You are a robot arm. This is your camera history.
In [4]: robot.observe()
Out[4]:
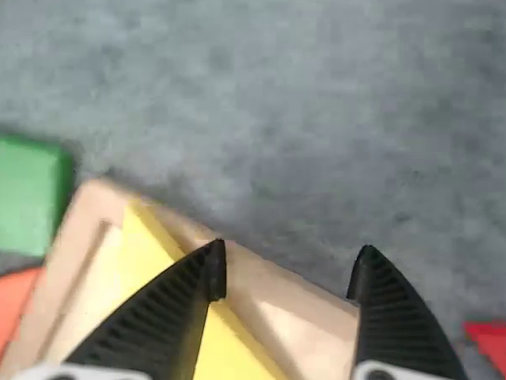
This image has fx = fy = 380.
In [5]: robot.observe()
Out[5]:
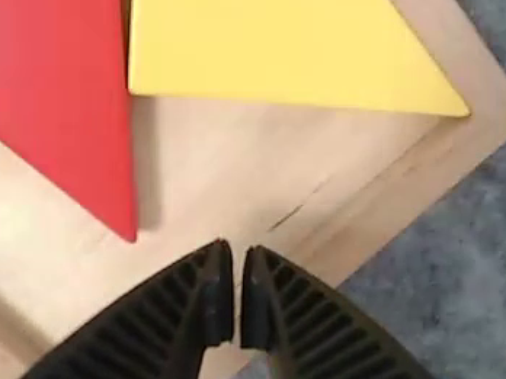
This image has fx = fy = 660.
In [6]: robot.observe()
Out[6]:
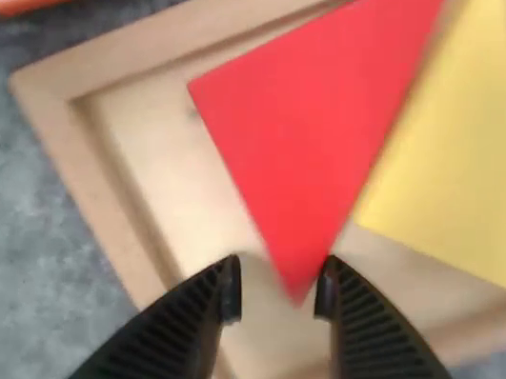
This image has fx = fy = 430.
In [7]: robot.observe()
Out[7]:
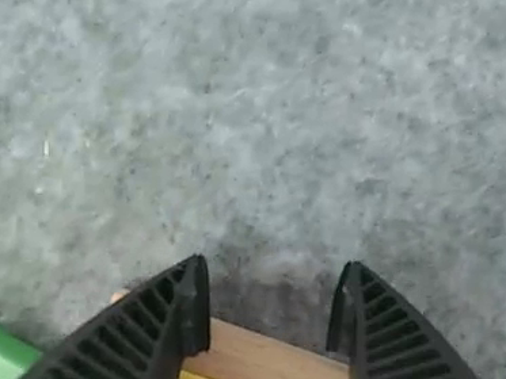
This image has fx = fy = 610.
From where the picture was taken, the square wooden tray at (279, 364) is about 0.129 m away.
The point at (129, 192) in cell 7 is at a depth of 0.129 m.
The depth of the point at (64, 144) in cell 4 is 0.130 m.
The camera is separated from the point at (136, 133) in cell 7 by 0.131 m.
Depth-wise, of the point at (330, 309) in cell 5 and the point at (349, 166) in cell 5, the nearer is the point at (330, 309) in cell 5.
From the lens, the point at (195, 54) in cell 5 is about 0.133 m away.
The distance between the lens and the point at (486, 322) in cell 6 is 0.145 m.
